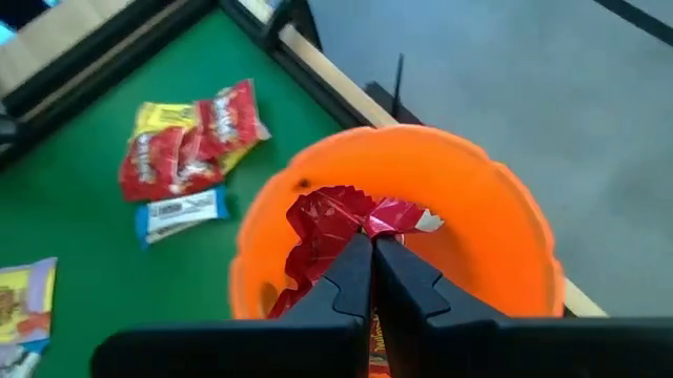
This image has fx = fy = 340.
lens-to-crumpled red candy packet at pixel (337, 225) distance (cm) = 11.6
pixel (584, 206) distance from viewpoint (cm) = 112.0
the crumpled red candy packet at pixel (337, 225) ↔ pixel (584, 110) distance (cm) = 143.0
range to pixel (441, 68) (cm) = 133.2
nearest pick (pixel (67, 128), pixel (515, 238)) = pixel (515, 238)
